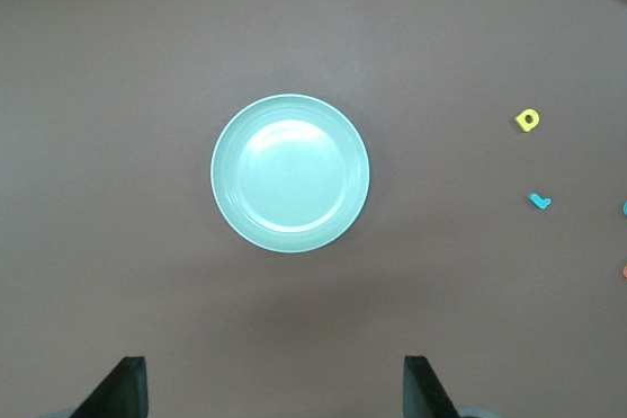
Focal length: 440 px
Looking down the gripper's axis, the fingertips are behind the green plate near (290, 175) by 0.401 m.
